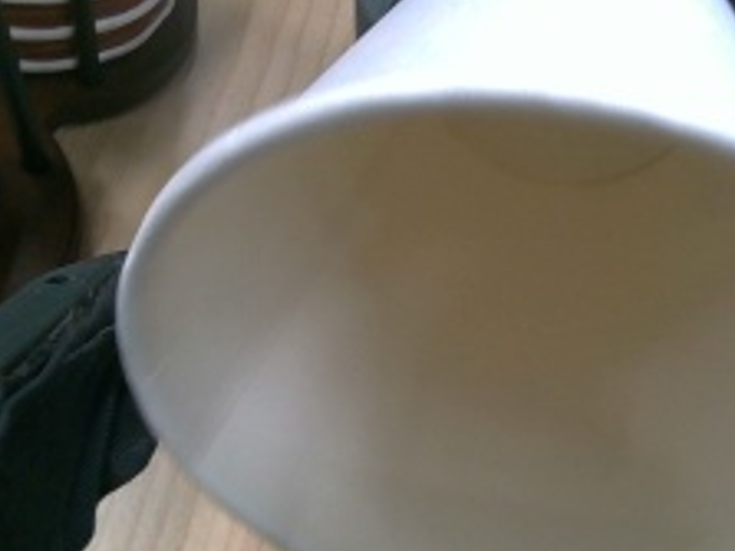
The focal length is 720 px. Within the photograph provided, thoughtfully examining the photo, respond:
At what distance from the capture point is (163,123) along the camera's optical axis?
0.253 metres

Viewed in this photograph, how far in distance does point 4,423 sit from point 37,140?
0.169 metres

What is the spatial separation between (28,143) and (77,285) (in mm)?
153

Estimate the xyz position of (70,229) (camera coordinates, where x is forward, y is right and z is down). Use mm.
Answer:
(216, -87, -14)

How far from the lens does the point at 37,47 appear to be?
225 millimetres

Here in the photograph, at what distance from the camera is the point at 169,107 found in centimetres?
25.7

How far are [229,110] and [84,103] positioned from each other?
0.048 m

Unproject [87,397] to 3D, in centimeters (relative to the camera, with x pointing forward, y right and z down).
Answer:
(7.4, -2.8, 1.2)

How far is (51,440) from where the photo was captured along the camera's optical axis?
0.070 m

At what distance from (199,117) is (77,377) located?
199 millimetres

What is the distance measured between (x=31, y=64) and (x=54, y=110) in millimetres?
15

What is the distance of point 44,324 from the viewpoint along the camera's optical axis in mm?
72

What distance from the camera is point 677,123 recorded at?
0.041 m

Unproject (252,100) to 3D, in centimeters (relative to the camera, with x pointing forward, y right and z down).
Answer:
(26.6, -4.2, -6.4)

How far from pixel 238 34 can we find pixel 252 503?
9.29 inches

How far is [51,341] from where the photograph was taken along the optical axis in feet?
0.232

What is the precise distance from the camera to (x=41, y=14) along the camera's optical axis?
0.706 feet

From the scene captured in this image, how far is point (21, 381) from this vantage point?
0.066 metres
